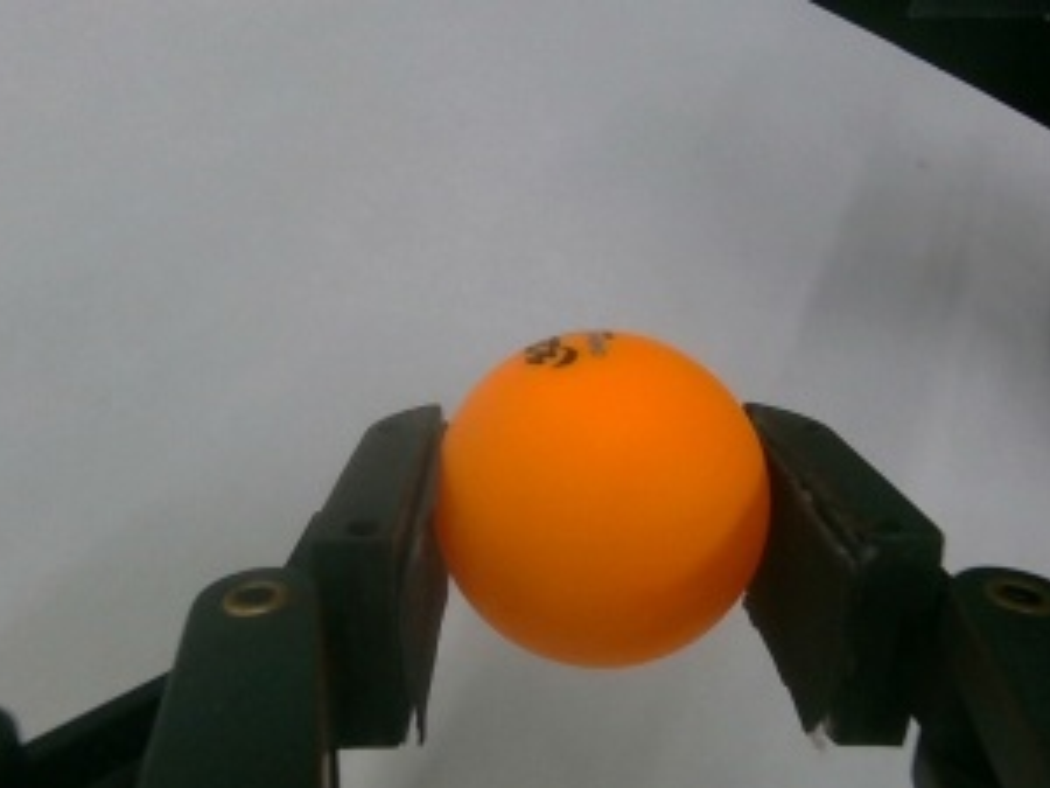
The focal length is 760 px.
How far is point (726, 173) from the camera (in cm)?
26.9
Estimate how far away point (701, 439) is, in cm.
7.0
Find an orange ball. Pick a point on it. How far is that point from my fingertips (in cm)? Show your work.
Where the fingertips would meet: pixel (583, 470), depth ≈ 11.4 cm
Orange ball: pixel (603, 502), depth ≈ 6.7 cm
Ahead = object depth − fingertip depth = 6.7 − 11.4 = -4.7 cm
Right of the fingertips ≈ -0.2 cm
Down from the fingertips ≈ 0.0 cm
Total distance = √(ahead² + right² + down²) = √((-4.7)² + (-0.2)² + 0.0²) = 4.7 cm
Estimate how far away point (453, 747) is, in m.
0.15
